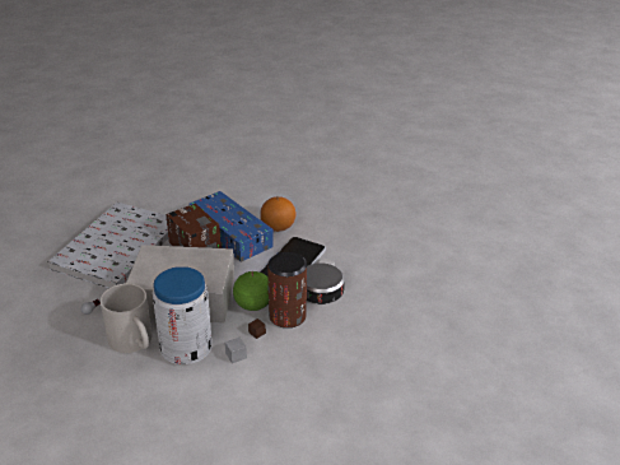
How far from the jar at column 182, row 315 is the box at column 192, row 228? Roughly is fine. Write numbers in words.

thirty centimetres

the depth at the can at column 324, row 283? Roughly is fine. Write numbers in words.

one hundred thirty-six centimetres

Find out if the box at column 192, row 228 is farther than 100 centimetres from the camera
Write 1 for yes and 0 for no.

1

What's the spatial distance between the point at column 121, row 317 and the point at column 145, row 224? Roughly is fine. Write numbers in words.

thirty-six centimetres

